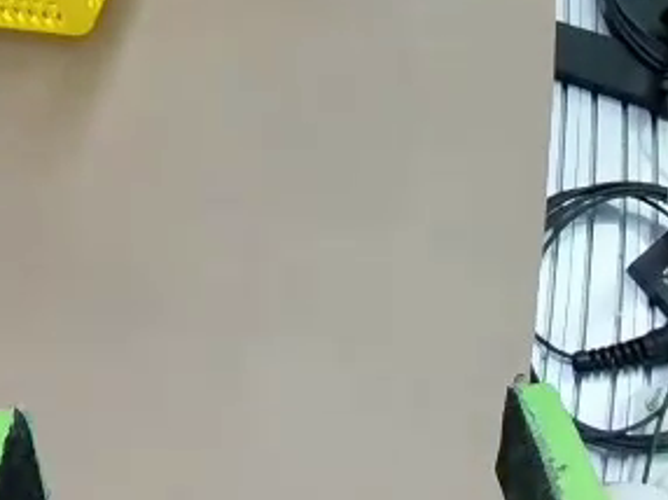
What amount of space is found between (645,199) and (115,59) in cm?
45.4

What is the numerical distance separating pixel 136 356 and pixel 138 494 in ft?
0.29

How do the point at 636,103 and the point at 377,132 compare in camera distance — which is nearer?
the point at 377,132

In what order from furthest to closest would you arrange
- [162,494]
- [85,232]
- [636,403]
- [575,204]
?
[575,204]
[636,403]
[85,232]
[162,494]

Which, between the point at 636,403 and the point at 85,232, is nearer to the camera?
the point at 85,232

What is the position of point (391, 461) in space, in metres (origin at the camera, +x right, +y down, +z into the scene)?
(0.036, 0.126, 0.495)

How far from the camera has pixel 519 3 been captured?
63.1 cm

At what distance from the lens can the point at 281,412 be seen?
50.6 cm

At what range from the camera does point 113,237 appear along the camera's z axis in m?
0.55

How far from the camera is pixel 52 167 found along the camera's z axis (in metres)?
0.57

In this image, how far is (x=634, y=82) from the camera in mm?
761

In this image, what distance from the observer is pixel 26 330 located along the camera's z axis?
0.52 m

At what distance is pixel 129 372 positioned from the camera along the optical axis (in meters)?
0.52

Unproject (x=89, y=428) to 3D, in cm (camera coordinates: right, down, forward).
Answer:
(-14.8, 11.3, 49.9)

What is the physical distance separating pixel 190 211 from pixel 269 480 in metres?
0.19

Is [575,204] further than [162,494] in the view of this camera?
Yes

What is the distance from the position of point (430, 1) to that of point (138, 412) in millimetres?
374

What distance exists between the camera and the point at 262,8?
62.8 centimetres

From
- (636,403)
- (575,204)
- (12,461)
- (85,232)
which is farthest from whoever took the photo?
(575,204)

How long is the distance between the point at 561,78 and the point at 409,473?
440 millimetres

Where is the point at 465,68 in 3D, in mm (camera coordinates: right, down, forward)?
(99, -131, 607)

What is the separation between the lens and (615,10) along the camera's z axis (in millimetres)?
791

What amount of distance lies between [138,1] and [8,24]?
0.11 m
